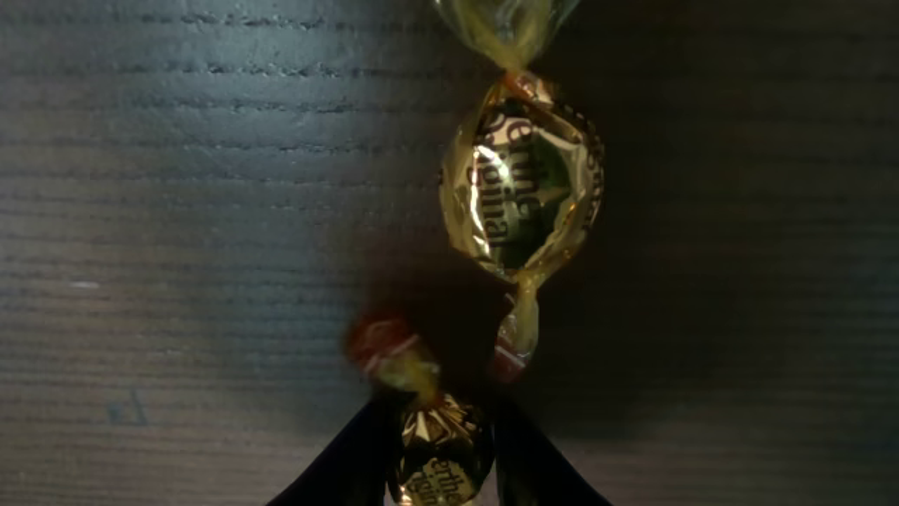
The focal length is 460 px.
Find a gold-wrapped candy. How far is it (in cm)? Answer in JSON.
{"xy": [523, 162], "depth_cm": 5.7}
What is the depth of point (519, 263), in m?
0.061
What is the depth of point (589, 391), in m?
0.092
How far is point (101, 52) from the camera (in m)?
0.063
